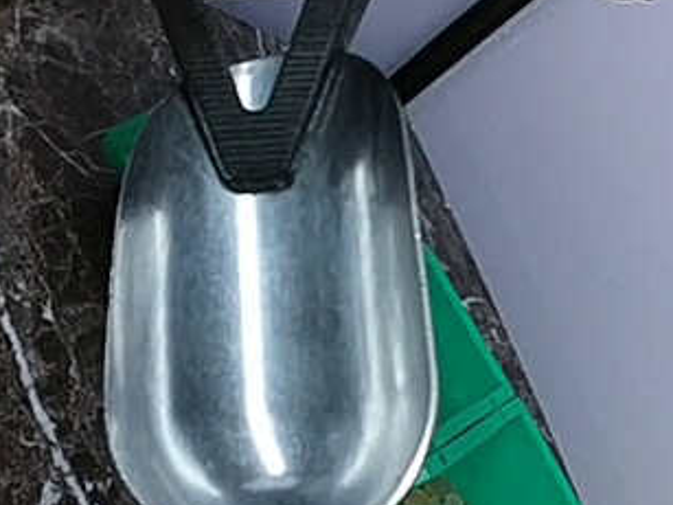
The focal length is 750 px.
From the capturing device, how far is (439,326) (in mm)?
494

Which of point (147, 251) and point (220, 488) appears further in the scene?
point (147, 251)

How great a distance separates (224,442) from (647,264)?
619 mm

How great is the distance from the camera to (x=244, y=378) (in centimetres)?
15.3

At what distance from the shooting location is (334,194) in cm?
16.4

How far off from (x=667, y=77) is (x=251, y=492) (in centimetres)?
69.7

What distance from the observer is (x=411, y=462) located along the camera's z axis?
13.5cm

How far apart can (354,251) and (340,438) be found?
0.039 meters

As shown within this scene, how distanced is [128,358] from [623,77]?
70.5cm

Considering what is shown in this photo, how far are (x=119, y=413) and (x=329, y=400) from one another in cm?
4.3

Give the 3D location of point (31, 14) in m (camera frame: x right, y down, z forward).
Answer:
(-0.211, -0.165, 0.475)

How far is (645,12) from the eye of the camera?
2.394 ft

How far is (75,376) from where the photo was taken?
1.125 feet

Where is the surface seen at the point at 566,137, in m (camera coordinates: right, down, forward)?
(0.241, -0.125, 0.764)

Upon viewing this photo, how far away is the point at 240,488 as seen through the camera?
141 mm

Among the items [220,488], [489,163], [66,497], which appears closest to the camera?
[220,488]

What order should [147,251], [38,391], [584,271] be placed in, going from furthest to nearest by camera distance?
[584,271] → [38,391] → [147,251]

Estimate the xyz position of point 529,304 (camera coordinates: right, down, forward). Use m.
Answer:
(0.197, 0.052, 0.751)

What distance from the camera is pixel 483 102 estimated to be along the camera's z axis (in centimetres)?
84.6

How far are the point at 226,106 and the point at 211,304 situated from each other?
1.69 inches

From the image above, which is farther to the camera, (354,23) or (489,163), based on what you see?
(489,163)

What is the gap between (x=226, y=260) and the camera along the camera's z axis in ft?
0.534

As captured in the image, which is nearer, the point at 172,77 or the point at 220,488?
the point at 220,488
